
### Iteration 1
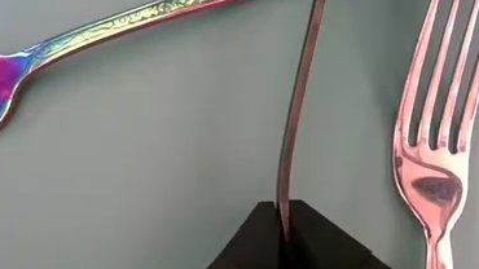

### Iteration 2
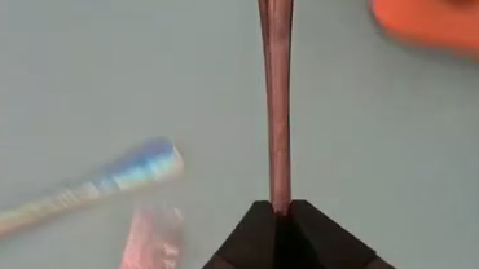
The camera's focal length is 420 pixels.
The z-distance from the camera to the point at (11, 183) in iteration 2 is 0.223 m.

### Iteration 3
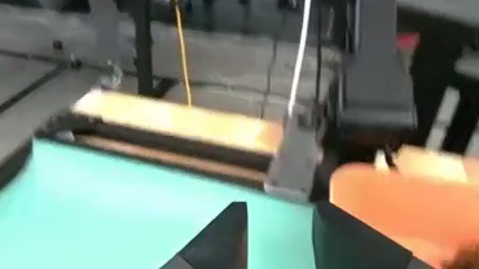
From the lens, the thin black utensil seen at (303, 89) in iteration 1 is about 0.118 m away.
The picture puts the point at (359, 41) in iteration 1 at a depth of 0.124 m.
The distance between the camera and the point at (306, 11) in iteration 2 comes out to 0.306 m.
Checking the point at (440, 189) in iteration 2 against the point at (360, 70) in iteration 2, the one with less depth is the point at (440, 189) in iteration 2.
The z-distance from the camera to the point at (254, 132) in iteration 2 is 0.250 m.
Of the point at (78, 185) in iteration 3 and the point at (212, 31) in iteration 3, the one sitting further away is the point at (212, 31) in iteration 3.
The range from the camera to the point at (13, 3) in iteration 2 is 0.291 m.
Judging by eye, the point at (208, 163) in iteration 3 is 0.503 m from the camera.
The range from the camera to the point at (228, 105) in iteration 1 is 0.114 m.
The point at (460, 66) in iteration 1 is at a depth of 0.125 m.
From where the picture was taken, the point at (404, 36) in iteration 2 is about 0.289 m away.
